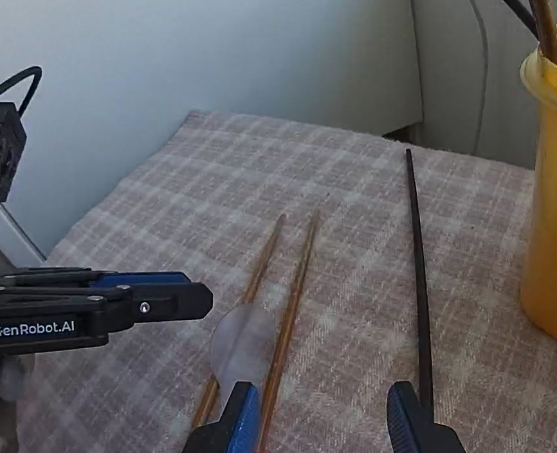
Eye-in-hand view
Is it more than 9 cm from the camera to the spot at (229,346)?
yep
Where in the image can you see a black chopstick?
(420,273)
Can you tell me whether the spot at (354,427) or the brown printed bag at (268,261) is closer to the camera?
I'd need a view that shows the brown printed bag, and this one doesn't.
